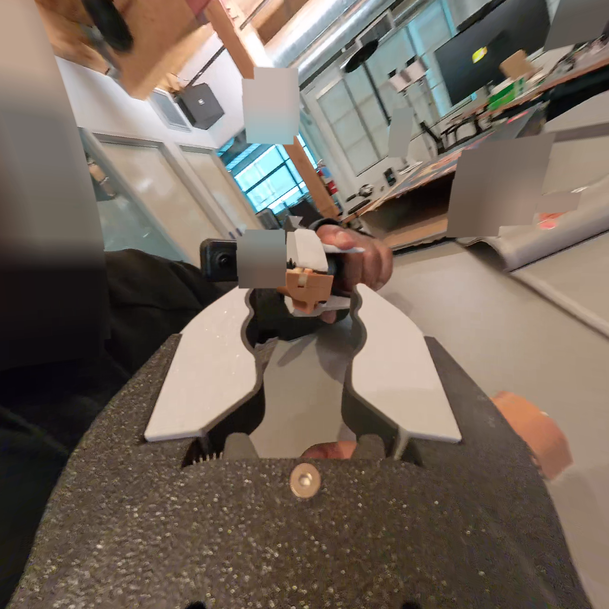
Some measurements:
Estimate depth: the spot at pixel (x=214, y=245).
~0.258 m
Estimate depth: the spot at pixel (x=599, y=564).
~0.096 m
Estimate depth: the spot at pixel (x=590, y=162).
~0.348 m
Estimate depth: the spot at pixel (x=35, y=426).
~0.206 m
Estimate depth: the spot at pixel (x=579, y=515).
~0.108 m
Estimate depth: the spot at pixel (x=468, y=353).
~0.205 m
